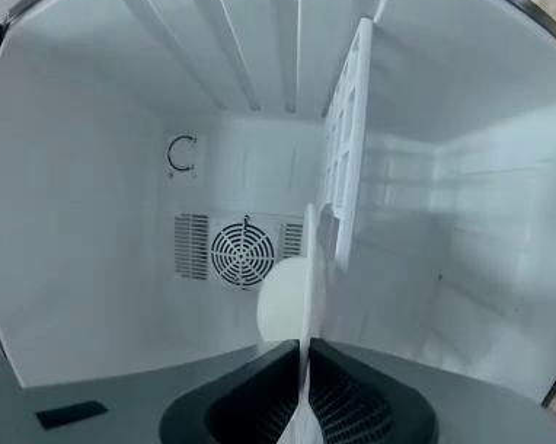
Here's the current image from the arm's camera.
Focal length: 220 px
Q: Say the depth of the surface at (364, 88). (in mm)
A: That's 92 mm.
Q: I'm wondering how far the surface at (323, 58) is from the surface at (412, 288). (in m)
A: The distance is about 0.289 m.
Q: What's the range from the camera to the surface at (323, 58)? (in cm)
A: 13.3 cm from the camera.
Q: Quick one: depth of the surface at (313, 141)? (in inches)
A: It's 10.1 in away.
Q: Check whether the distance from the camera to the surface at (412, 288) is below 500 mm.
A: yes
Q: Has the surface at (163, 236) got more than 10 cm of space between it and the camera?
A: yes
